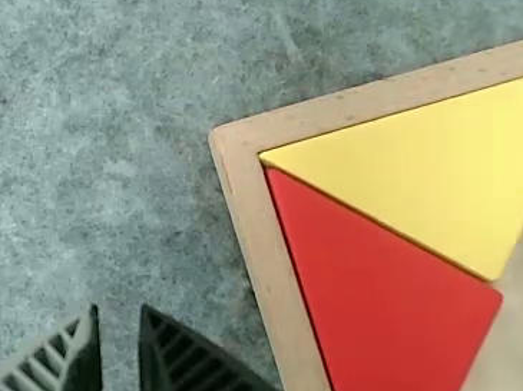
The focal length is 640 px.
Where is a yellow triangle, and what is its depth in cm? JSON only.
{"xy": [450, 172], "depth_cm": 17.0}
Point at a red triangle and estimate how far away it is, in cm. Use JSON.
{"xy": [399, 318], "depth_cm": 16.4}
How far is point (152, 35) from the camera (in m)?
0.180
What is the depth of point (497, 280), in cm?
17.2
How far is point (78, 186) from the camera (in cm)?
17.4
